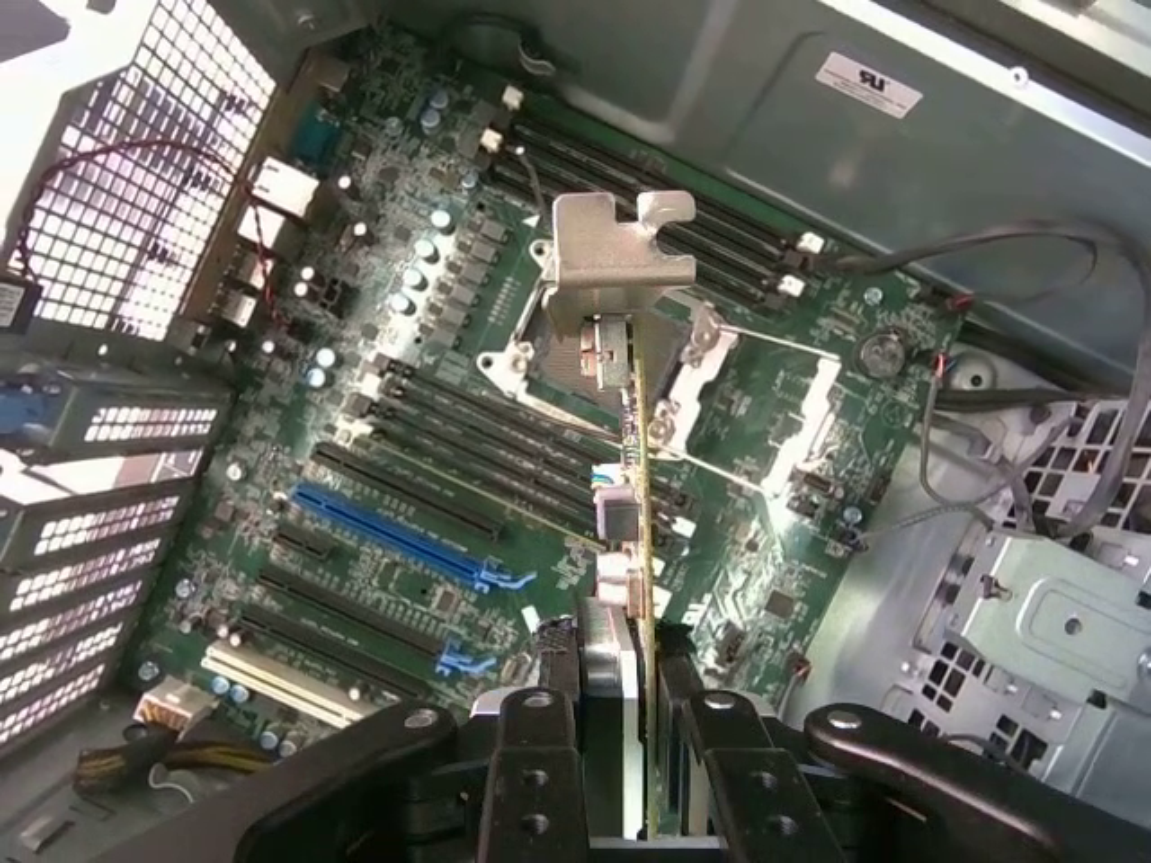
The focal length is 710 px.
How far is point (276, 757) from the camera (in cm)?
31.5
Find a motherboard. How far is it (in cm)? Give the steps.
Position in the image: (389, 525)
Endpoints: (230, 339), (823, 612)
Span in pixels = √((823 - 230)² + (612 - 339)²) = 653 px
Actual span ≈ 29.5 cm
Distance from the camera = focal length · actual span / span in pixels = 710 · 29.5 / 653 = 32.1 cm
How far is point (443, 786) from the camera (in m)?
0.098
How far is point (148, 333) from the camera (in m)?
0.269
